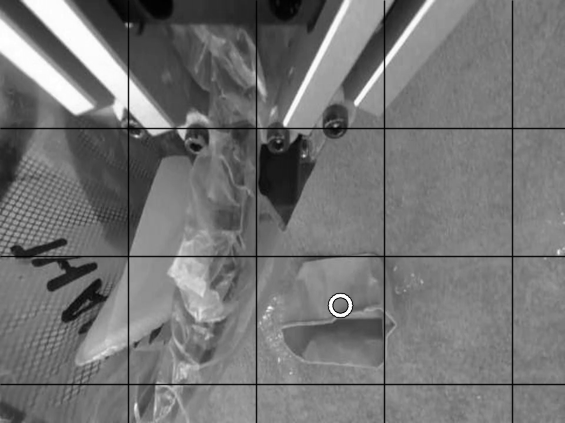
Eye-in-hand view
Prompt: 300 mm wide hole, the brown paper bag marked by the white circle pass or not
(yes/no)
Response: Yes.

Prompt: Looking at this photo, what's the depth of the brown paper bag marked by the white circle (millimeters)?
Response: 430

